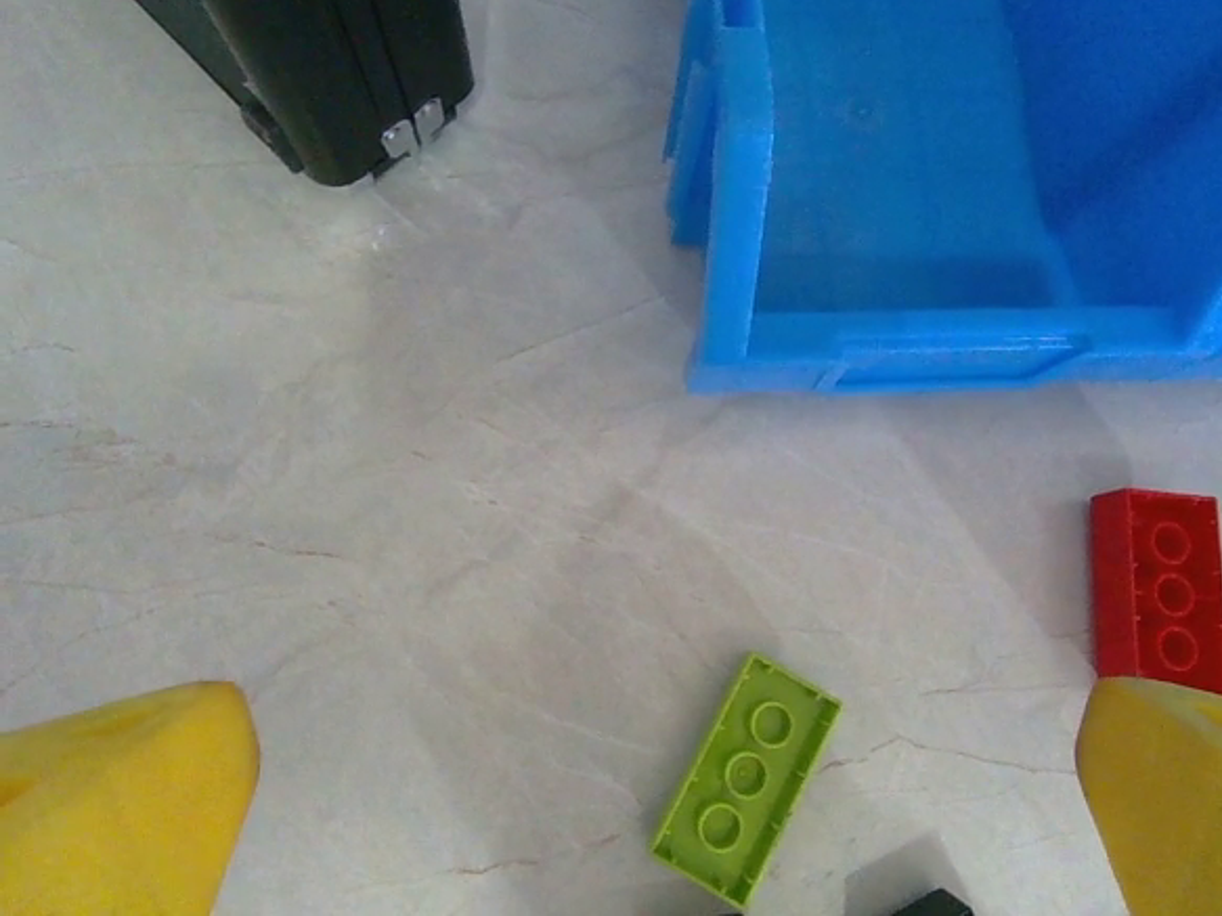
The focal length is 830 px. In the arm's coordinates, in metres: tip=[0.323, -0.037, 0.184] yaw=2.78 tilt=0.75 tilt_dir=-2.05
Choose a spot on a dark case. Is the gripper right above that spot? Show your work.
Dark case: at (319, 15)
Where the gripper would land: (604, 687)
Error right in the picture: about -0.074 m
Error up in the picture: about 0.159 m
Picture right, in the arm's axes = (cos(yaw), sin(yaw)) = (cos(2.78), sin(2.78)) = (-0.935, 0.354)
Picture up, in the arm's axes = (-sin(yaw), cos(yaw)) = (-0.354, -0.935)
Move = error right * picture right + error up * picture up = -0.074 * (-0.935, 0.354) + 0.159 * (-0.354, -0.935) = (0.013, -0.175) m
Goal = tip + move = (0.323, -0.037) + (0.013, -0.175) = (0.336, -0.212) m
Distance to move = sqrt(0.013^2 + (-0.175)^2) = 0.175 m
Lined up (within 0.02 m)? 0.175 >= 0.02, so no
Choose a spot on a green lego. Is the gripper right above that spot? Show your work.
Green lego: at (757, 757)
Where the gripper would land: (604, 687)
Error right in the picture: about 0.045 m
Error up in the picture: about -0.020 m
Picture right, in the arm's axes = (cos(yaw), sin(yaw)) = (cos(2.78), sin(2.78)) = (-0.935, 0.354)
Picture up, in the arm's axes = (-sin(yaw), cos(yaw)) = (-0.354, -0.935)
Move = error right * picture right + error up * picture up = 0.045 * (-0.935, 0.354) + (-0.020) * (-0.354, -0.935) = (-0.035, 0.035) m
Goal = tip + move = (0.323, -0.037) + (-0.035, 0.035) = (0.288, -0.002) m
Distance to move = sqrt((-0.035)^2 + 0.035^2) = 0.049 m
Lined up (within 0.02 m)? 0.049 >= 0.02, so no
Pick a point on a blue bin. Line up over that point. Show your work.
Blue bin: at (986, 145)
Where the gripper would land: (604, 687)
Error right in the picture: about 0.141 m
Error up in the picture: about 0.191 m
Picture right, in the arm's axes = (cos(yaw), sin(yaw)) = (cos(2.78), sin(2.78)) = (-0.935, 0.354)
Picture up, in the arm's axes = (-sin(yaw), cos(yaw)) = (-0.354, -0.935)
Move = error right * picture right + error up * picture up = 0.141 * (-0.935, 0.354) + 0.191 * (-0.354, -0.935) = (-0.199, -0.129) m
Goal = tip + move = (0.323, -0.037) + (-0.199, -0.129) = (0.124, -0.166) m
Distance to move = sqrt((-0.199)^2 + (-0.129)^2) = 0.237 m
Already lined up (within 0.02 m)? 0.237 >= 0.02, so no
